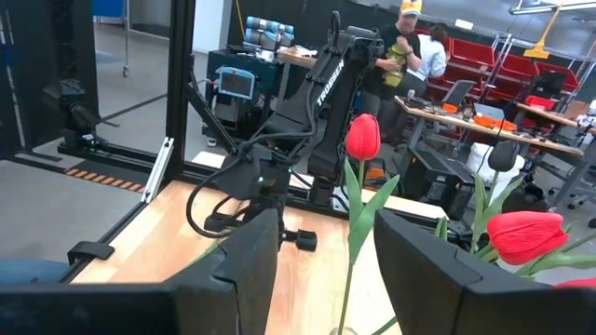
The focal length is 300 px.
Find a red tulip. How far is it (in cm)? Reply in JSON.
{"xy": [526, 234], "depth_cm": 19.7}
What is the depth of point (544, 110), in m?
3.537
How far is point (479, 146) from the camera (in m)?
2.717
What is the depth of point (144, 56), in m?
4.795
